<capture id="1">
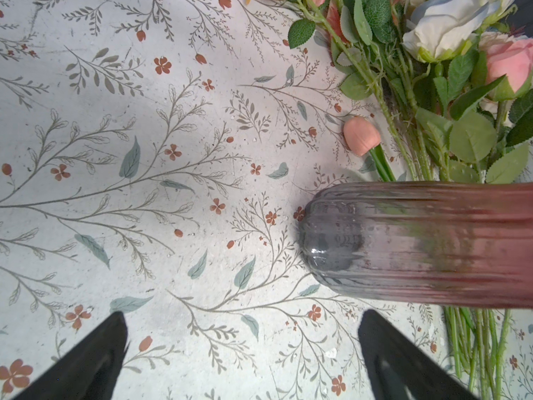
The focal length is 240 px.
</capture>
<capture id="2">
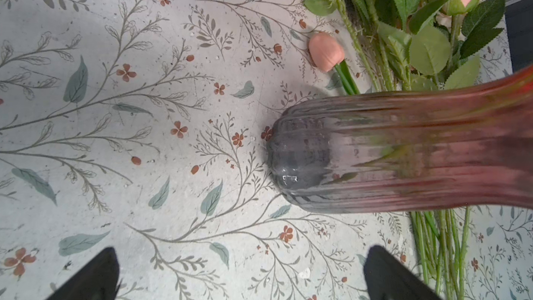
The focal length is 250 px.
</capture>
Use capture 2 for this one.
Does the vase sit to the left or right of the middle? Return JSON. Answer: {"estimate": "right"}
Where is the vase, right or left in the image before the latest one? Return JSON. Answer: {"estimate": "right"}
